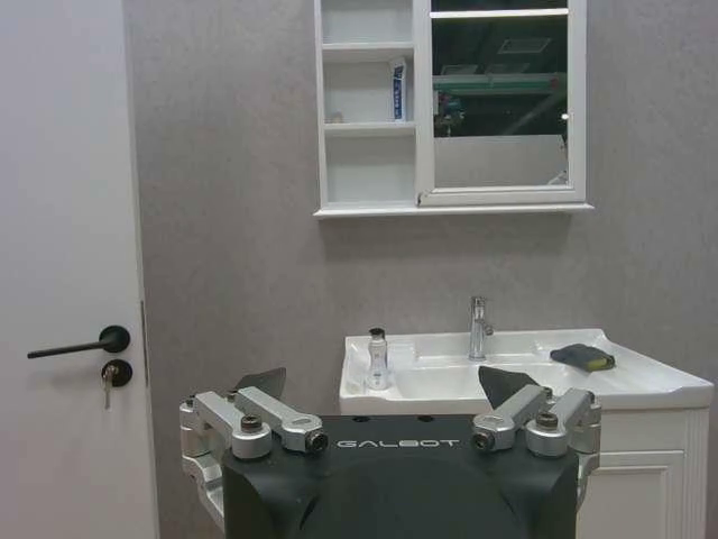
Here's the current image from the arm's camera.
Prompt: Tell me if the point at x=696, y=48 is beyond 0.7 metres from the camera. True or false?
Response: true

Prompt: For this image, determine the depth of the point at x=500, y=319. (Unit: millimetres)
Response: Its depth is about 1291 millimetres.

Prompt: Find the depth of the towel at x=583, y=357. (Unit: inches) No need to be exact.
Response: Estimated at 44 inches.

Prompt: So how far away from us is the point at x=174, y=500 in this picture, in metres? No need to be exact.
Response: Estimated at 1.32 metres.

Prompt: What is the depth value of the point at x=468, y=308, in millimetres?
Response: Depth: 1288 millimetres.

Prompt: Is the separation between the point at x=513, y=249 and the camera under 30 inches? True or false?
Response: false

